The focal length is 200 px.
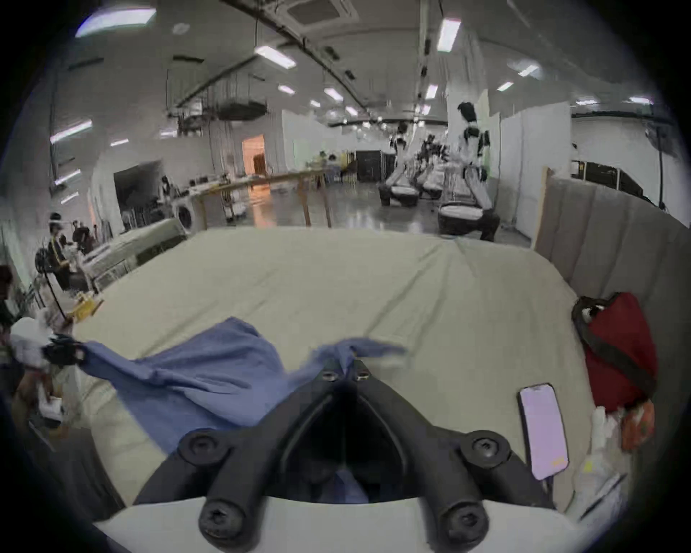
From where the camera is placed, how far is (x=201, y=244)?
95.6cm

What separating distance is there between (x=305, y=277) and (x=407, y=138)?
349.0 centimetres

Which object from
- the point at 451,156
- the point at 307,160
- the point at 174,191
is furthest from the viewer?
the point at 307,160

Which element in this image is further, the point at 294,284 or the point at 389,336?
the point at 294,284

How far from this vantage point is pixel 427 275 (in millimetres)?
529

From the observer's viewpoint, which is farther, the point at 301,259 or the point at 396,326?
the point at 301,259

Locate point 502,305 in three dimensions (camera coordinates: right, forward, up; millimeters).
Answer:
(370, 386, -68)

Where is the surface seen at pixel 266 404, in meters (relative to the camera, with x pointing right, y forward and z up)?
(-0.085, 0.180, -0.136)

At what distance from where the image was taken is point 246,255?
0.745 m

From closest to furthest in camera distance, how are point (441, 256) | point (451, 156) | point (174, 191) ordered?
point (441, 256), point (451, 156), point (174, 191)

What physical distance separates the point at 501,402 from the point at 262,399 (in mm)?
326

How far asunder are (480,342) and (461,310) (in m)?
0.093

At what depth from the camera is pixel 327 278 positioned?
55.2cm

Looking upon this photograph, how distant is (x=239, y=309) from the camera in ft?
1.457

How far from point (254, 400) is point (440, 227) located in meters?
2.423

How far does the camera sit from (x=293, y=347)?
1.124 feet

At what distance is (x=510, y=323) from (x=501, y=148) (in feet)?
12.423

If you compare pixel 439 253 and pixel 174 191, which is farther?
pixel 174 191

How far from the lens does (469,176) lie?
68.90 inches

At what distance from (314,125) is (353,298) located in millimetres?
8953

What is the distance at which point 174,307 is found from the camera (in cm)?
45.1

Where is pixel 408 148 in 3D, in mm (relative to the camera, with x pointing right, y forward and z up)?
(1069, 2923, 2175)

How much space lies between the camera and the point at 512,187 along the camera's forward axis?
2192 millimetres
